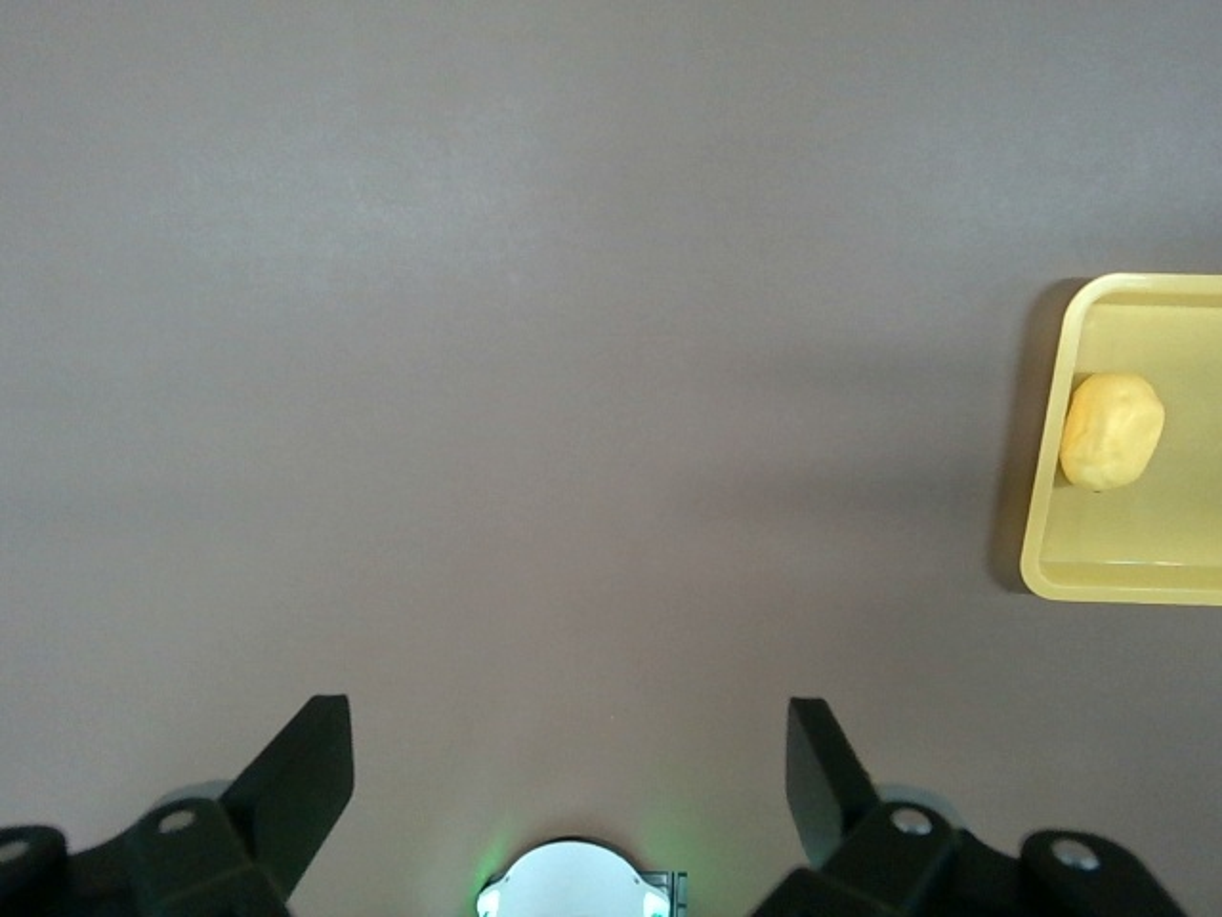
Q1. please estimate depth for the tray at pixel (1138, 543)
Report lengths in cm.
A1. Maybe 60.3 centimetres.

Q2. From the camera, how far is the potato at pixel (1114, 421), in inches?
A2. Maybe 21.0 inches.

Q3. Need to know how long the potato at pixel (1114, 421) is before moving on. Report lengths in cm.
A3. Estimated 8.8 centimetres.

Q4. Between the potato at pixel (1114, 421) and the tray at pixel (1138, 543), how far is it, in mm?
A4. Around 136 millimetres, point to point.

